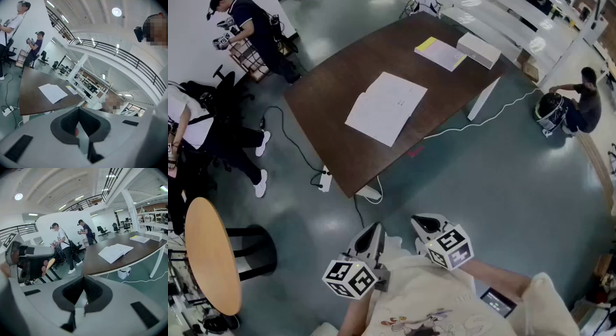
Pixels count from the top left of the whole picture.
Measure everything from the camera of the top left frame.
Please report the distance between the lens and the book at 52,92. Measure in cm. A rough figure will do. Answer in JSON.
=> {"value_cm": 55}
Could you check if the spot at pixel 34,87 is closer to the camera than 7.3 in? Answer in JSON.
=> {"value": false}
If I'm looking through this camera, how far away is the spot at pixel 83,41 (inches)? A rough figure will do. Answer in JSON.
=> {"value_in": 120}
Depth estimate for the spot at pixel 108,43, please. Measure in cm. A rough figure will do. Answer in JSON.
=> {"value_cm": 218}
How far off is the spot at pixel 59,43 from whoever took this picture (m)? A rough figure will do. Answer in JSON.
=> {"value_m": 3.54}
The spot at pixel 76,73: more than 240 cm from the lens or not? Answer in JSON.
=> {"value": true}
